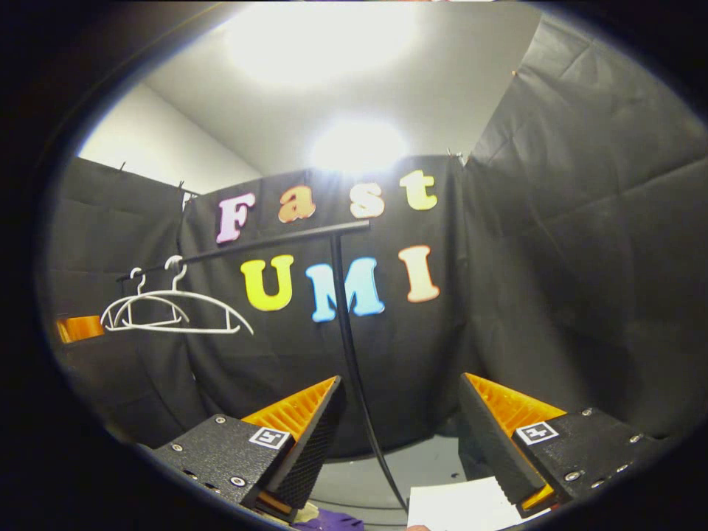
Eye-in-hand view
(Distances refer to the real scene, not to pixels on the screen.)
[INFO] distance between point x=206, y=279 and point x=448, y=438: 1.9 m.
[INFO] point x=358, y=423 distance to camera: 1.1 m.
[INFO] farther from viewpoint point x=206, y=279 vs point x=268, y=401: Point x=206, y=279.
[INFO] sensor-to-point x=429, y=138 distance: 2.7 m.
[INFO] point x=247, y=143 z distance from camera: 2.5 m.
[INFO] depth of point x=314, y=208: 1.3 m.
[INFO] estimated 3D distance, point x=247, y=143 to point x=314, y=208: 2.3 m.
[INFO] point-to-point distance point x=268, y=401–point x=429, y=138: 3.6 m.
